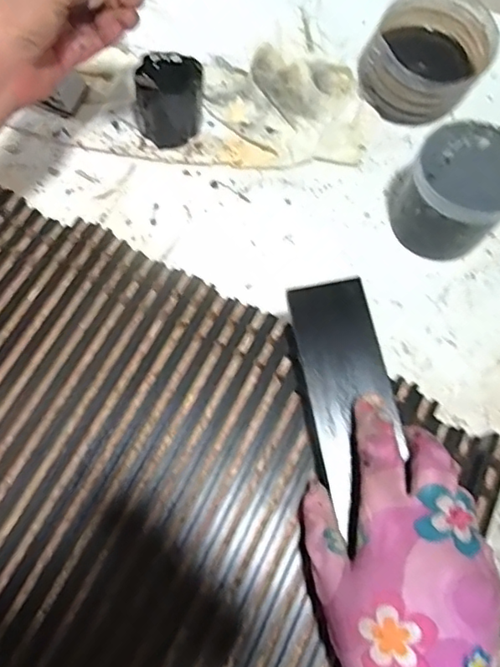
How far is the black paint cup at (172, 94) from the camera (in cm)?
47.5
